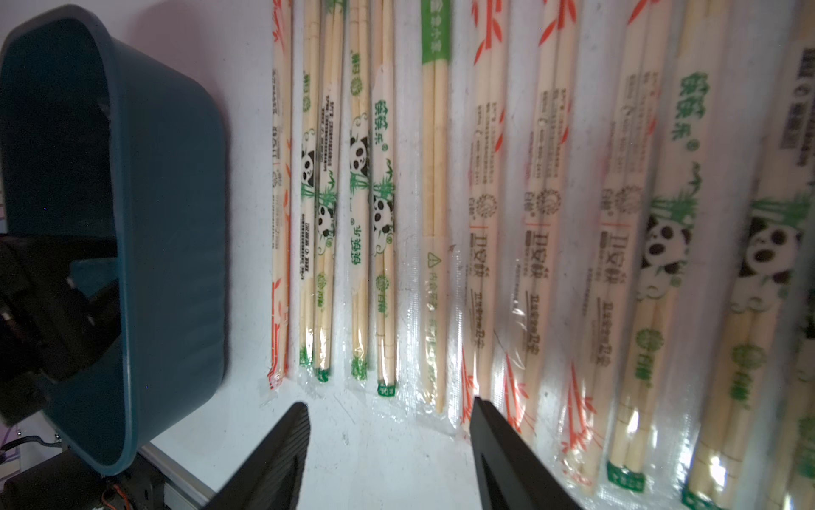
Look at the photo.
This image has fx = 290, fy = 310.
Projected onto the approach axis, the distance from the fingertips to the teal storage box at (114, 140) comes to 7.8 cm.
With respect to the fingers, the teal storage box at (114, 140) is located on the left.
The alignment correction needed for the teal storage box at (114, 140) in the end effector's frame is 13.3 cm left and 7.3 cm up.
